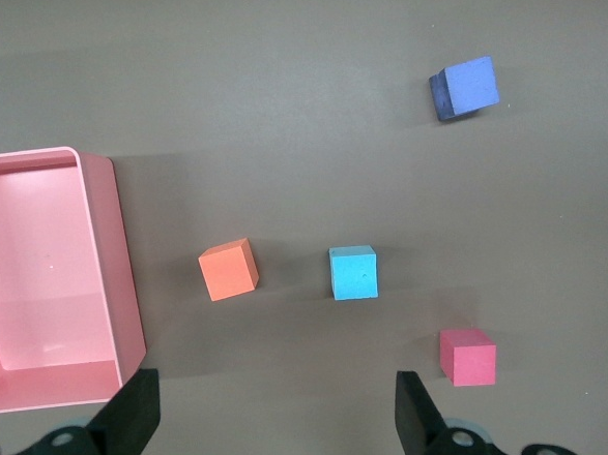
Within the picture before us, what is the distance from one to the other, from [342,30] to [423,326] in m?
0.44

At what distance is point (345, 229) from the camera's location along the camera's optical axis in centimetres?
58.0

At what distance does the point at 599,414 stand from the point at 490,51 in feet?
1.91

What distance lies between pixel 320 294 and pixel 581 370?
0.42m

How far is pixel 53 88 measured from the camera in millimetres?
548

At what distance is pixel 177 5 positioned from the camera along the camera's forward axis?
1.744 feet

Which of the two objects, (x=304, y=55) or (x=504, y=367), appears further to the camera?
(x=504, y=367)

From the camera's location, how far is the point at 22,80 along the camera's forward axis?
0.55 metres

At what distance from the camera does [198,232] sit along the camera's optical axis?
0.58m

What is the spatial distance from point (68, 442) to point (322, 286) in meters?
0.50

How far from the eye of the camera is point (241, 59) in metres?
0.54

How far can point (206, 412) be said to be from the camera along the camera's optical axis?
0.62m

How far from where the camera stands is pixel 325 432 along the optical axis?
0.63 metres

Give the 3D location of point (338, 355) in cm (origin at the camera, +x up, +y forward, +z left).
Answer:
(-19.5, 61.0, -5.2)

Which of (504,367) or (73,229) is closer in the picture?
(73,229)

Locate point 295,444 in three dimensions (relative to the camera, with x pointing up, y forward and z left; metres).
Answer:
(-0.345, 0.633, 0.013)

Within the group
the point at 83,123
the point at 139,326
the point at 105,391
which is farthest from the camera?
the point at 139,326

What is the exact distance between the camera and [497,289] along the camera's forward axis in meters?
0.59

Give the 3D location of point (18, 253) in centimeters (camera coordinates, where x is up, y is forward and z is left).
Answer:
(-3.8, 57.9, 41.6)

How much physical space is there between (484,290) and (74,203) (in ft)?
2.00

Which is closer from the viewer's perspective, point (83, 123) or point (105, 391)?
point (105, 391)

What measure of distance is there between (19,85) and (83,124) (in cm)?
9.9

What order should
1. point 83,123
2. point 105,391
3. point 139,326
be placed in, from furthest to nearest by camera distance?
point 139,326
point 83,123
point 105,391
